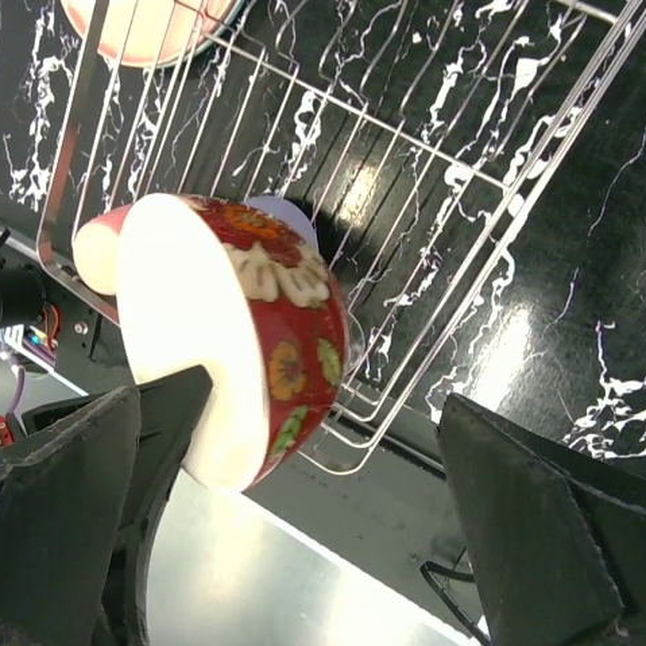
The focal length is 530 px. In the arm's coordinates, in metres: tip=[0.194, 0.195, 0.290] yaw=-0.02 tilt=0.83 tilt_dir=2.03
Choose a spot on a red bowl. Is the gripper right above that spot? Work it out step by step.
Red bowl: at (228, 293)
Going straight down, the gripper lands at: (319, 377)
Gap right in the image: about -0.022 m
Gap up in the image: about 0.029 m
Image right, in the arm's axes = (cos(yaw), sin(yaw)) = (cos(-0.02), sin(-0.02)) = (1.000, -0.020)
Image up, in the arm's axes = (-sin(yaw), cos(yaw)) = (0.020, 1.000)
Move = gap right * image right + gap up * image up = -0.022 * (1.000, -0.020) + 0.029 * (0.020, 1.000) = (-0.021, 0.029) m
Target = tip + move = (0.194, 0.195) + (-0.021, 0.029) = (0.173, 0.224) m
Length of the move = sqrt((-0.021)^2 + 0.029^2) = 0.036 m
Lined up (within 0.02 m)? 0.036 >= 0.02, so no
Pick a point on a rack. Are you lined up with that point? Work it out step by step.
Rack: at (453, 158)
Going straight down, the gripper lands at: (319, 377)
Gap right in the image: about -0.002 m
Gap up in the image: about 0.099 m
Image right, in the arm's axes = (cos(yaw), sin(yaw)) = (cos(-0.02), sin(-0.02)) = (1.000, -0.020)
Image up, in the arm's axes = (-sin(yaw), cos(yaw)) = (0.020, 1.000)
Move = gap right * image right + gap up * image up = -0.002 * (1.000, -0.020) + 0.099 * (0.020, 1.000) = (0.000, 0.099) m
Target = tip + move = (0.194, 0.195) + (0.000, 0.099) = (0.194, 0.294) m
Length of the move = sqrt(0.000^2 + 0.099^2) = 0.099 m
Lined up (within 0.02 m)? 0.099 >= 0.02, so no
